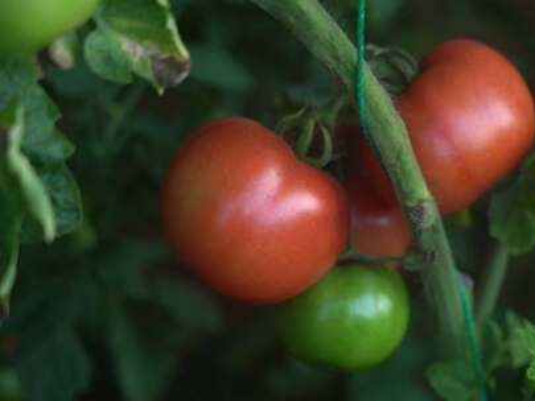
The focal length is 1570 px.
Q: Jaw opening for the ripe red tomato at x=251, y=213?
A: 69 millimetres
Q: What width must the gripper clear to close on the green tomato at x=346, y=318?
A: 52 millimetres
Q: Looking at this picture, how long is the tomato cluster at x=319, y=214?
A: 140 millimetres
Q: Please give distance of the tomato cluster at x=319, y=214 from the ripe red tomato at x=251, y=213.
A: 27 millimetres
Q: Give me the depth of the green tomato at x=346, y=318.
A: 619 millimetres
